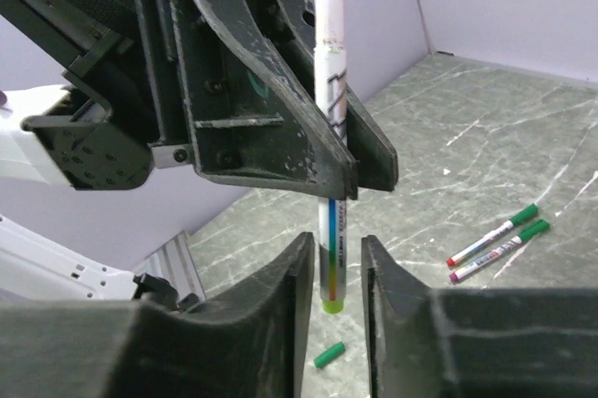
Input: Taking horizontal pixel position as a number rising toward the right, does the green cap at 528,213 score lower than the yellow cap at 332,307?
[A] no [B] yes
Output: [A]
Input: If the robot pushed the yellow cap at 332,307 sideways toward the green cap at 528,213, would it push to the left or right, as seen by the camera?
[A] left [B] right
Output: [B]
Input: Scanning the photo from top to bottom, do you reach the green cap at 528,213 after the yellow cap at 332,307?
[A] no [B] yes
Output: [A]
